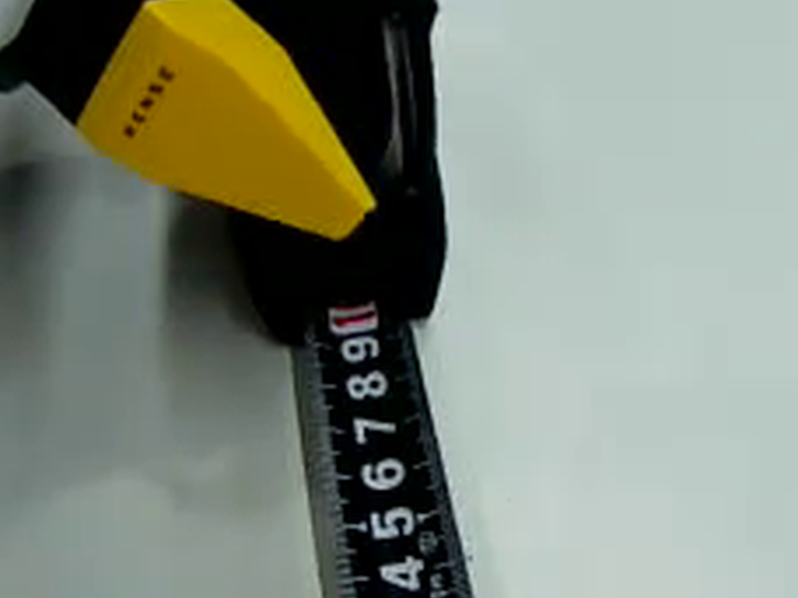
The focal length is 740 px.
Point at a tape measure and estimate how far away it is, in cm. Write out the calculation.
Position in the image: (397, 575)
Endpoints: (324, 573), (461, 541)
Size in pixels = √((461 − 324)² + (573 − 541)²) = 141 px
Real size ≈ 2.4 cm
Distance from the camera = focal length × real size / size in pixels = 740 × 2.4 / 141 = 12.6 cm
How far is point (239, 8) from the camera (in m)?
0.116
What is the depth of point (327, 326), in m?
0.154
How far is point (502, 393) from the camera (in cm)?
16.1
